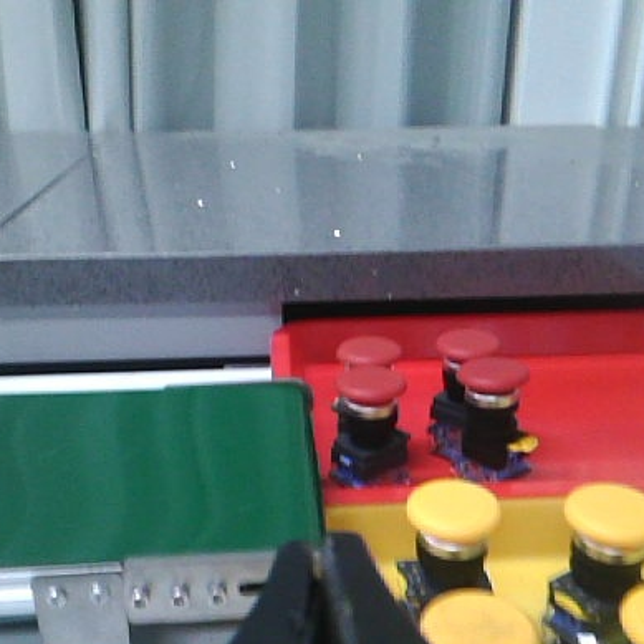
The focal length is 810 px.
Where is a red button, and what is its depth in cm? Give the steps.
Location: (368, 384)
Endpoints: (338, 380), (402, 391)
Size in the image = √((402 - 338)² + (391 - 380)²) = 65 px
Real size ≈ 3.4 cm
Distance = focal length · real size / size in the image = 810 · 3.4 / 65 = 42.4 cm
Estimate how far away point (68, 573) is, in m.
0.303
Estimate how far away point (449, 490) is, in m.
0.332
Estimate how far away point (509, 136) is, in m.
1.066
